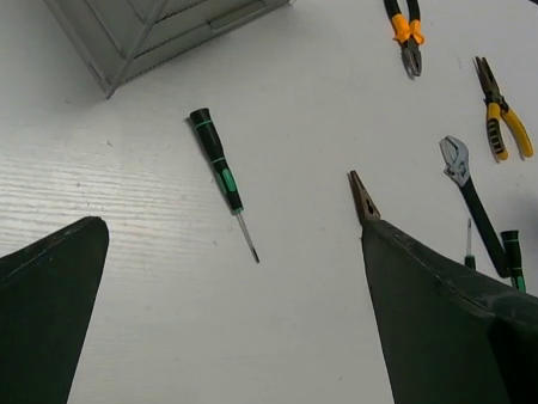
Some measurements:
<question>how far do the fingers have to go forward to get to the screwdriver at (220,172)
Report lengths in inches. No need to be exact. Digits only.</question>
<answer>7</answer>
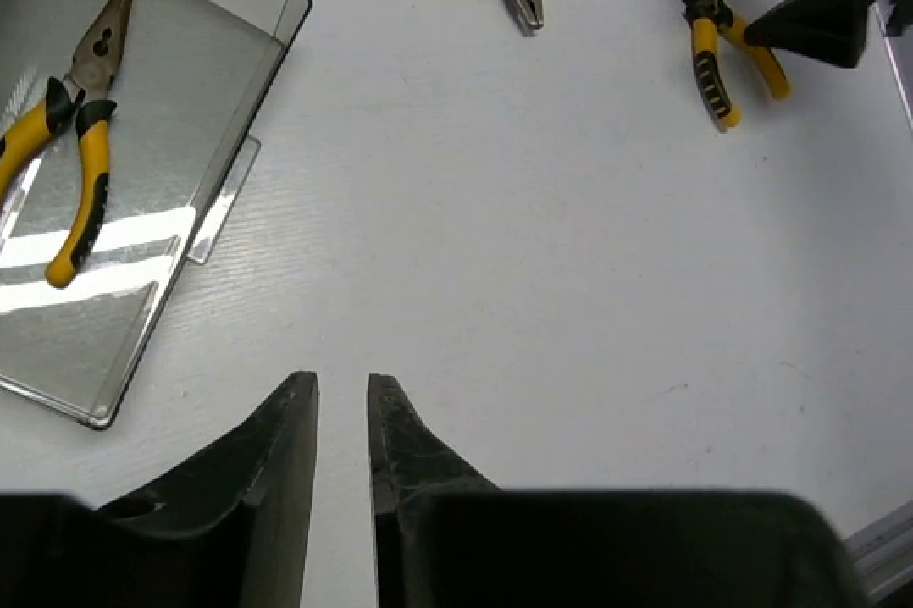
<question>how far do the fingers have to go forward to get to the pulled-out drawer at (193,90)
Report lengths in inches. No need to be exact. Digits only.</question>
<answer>10</answer>
